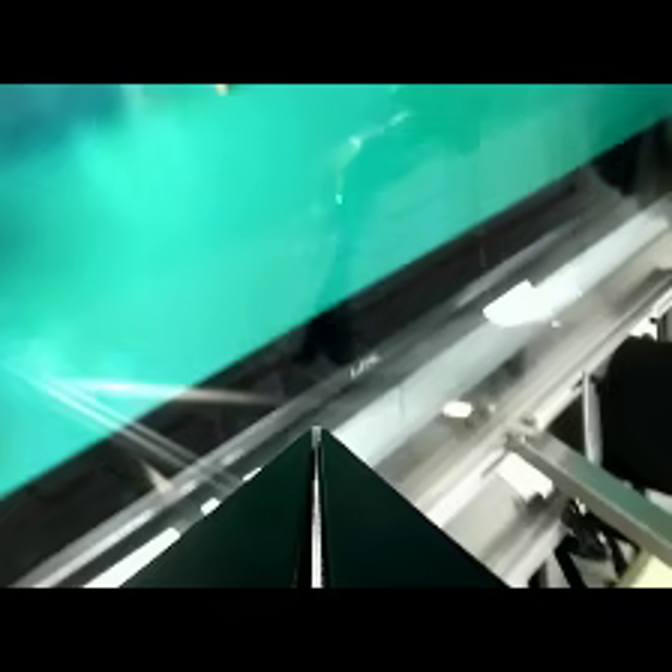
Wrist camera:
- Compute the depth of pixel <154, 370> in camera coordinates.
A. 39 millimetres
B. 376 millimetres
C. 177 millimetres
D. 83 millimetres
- B
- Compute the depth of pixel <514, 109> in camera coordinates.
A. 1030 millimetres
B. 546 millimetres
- B
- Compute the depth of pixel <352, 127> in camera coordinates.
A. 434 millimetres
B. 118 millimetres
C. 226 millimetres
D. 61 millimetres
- A
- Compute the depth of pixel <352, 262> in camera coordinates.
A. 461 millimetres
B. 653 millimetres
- A
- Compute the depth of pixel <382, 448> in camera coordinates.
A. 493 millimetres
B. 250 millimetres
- A
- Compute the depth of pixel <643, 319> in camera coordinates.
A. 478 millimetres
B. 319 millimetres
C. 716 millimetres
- C
